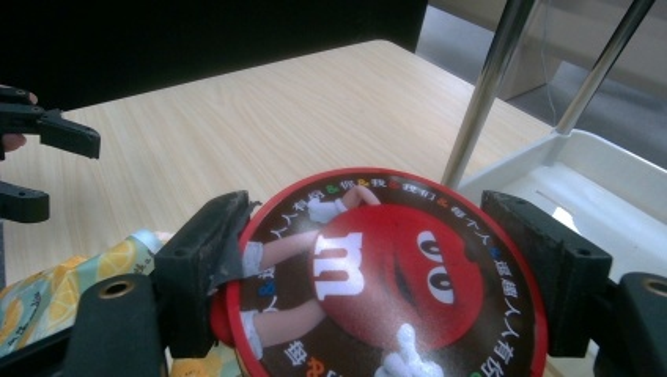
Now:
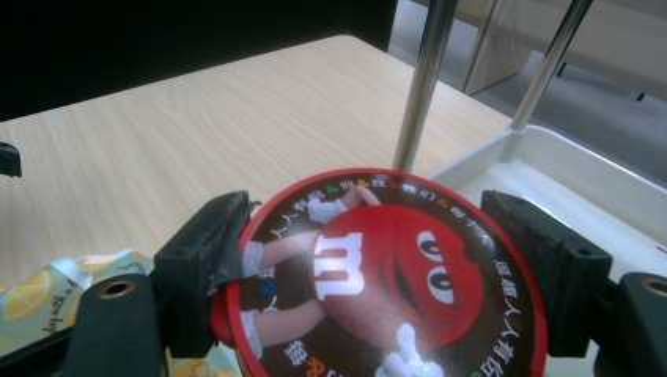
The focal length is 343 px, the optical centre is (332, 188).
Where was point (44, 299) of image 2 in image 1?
[129, 265]
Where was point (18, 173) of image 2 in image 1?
[96, 155]
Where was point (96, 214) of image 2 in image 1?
[154, 198]
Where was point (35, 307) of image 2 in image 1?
[121, 272]
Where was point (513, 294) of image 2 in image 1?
on the gripper
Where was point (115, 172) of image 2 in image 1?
[170, 160]
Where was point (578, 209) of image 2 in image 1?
[622, 214]
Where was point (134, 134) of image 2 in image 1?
[185, 126]
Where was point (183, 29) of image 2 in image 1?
[221, 31]
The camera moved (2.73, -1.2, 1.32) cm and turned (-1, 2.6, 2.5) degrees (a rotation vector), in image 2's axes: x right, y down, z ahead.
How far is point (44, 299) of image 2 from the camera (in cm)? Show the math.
Match in image 1: (129, 265)
Lens distortion: small
With the camera's turn undone = (129, 265) rotated by (1, -2.6, -2.5) degrees = (112, 270)
Shift in x = 112 - 44 = 68 px
Pixels from centre = 112 - 332 = -220 px
Depth = (focal length × move right - pixels from centre × move ahead) / shift = (343 × 2.73 - (-220) × 1.32) / 68 = (936.39 - (-290.4)) / 68 = 1226.79 / 68 = 18.0 cm
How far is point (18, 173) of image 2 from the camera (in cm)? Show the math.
Match in image 1: (96, 155)
Lens distortion: small
With the camera's turn undone = (96, 155) rotated by (1, -2.6, -2.5) degrees = (70, 159)
Shift in x = 70 - 18 = 52 px
Pixels from centre = 70 - 332 = -262 px
Depth = (focal length × move right - pixels from centre × move ahead) / shift = (343 × 2.73 - (-262) × 1.32) / 52 = (936.39 - (-345.84)) / 52 = 1282.23 / 52 = 24.7 cm
